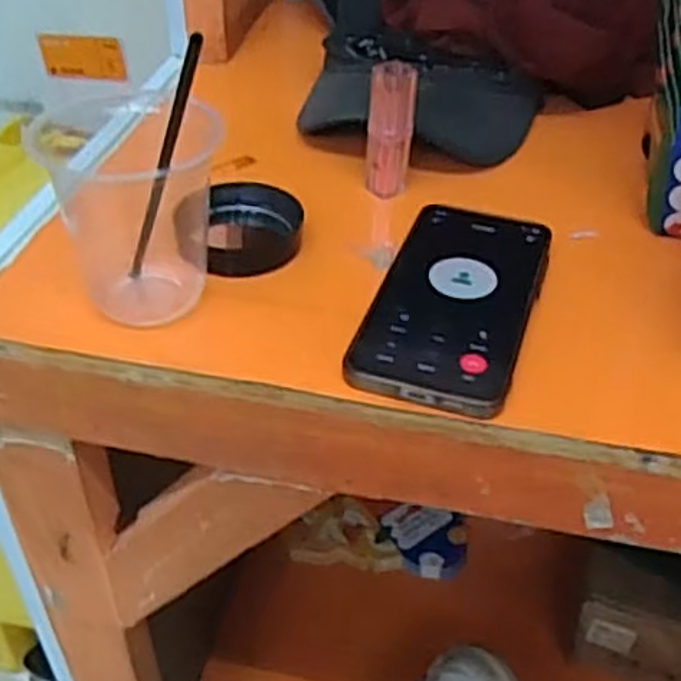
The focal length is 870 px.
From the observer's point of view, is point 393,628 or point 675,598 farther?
point 393,628

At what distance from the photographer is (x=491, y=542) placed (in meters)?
1.073

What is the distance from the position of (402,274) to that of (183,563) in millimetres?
224

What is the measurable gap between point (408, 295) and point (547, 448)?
10.9cm

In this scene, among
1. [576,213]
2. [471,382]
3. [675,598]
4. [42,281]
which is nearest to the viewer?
[471,382]

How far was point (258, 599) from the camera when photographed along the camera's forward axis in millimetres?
1125

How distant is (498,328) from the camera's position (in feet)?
1.427

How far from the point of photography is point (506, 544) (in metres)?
1.062

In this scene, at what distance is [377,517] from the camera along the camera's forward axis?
3.715 feet

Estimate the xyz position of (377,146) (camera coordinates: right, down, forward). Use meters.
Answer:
(0.023, -0.118, 0.526)

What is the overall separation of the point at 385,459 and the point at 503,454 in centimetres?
5.8

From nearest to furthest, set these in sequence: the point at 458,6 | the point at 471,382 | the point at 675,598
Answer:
the point at 471,382, the point at 458,6, the point at 675,598

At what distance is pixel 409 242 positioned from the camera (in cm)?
49.5

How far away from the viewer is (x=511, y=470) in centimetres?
41.8

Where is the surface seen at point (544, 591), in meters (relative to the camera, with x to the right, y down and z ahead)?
(0.242, 0.296, 1.027)

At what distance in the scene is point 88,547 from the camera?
0.550 metres

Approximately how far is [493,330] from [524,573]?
2.267ft

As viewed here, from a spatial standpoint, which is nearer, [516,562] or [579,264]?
[579,264]

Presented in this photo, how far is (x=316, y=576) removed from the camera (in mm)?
1125

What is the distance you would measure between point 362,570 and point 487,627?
0.171 metres

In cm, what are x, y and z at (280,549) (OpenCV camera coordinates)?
(-7.8, 27.0, 112.8)

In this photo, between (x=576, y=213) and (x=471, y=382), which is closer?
(x=471, y=382)

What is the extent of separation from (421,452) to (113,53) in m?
0.872
